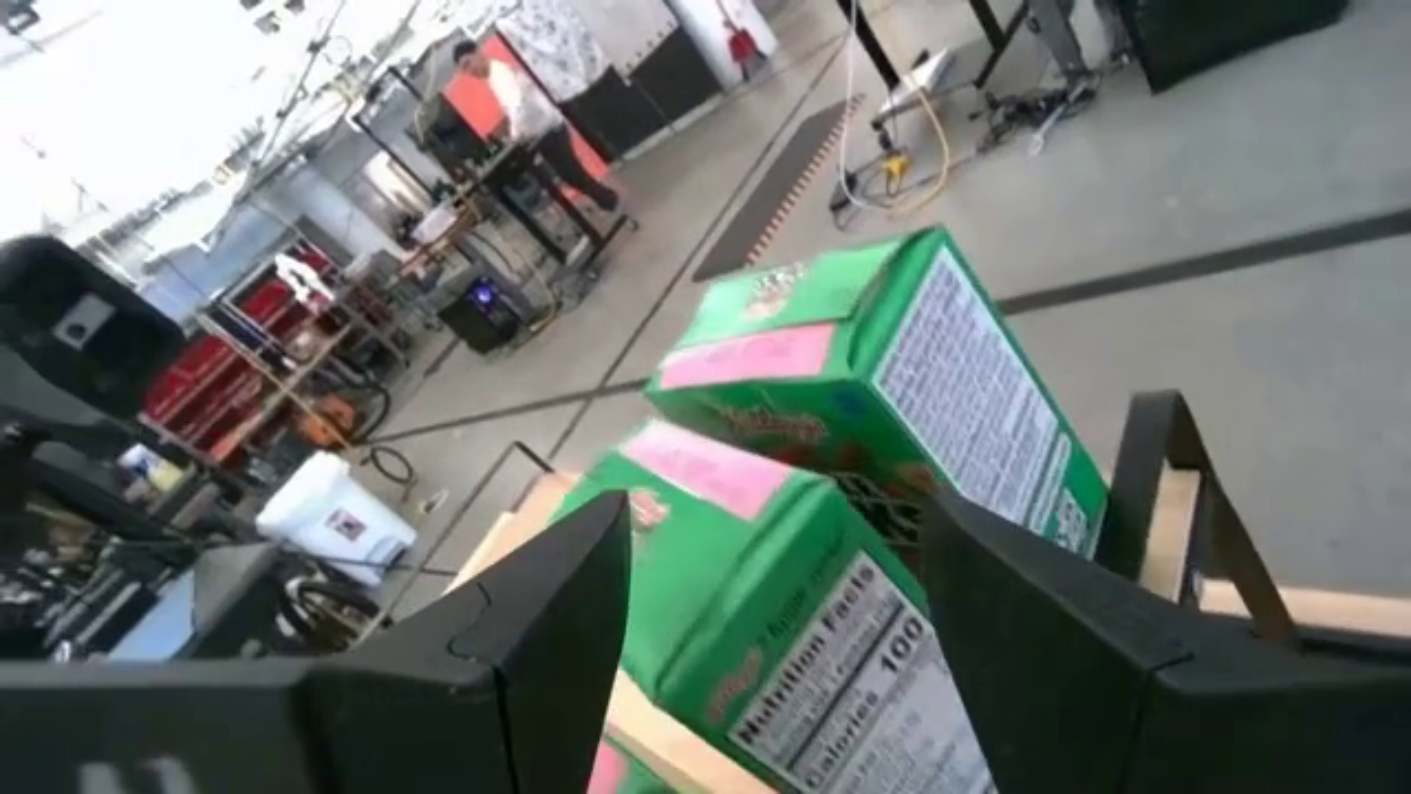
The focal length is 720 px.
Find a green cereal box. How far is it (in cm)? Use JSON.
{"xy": [849, 367], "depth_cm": 13.1}
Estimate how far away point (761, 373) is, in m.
0.143
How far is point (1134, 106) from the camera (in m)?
2.265
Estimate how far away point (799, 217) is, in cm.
320.4
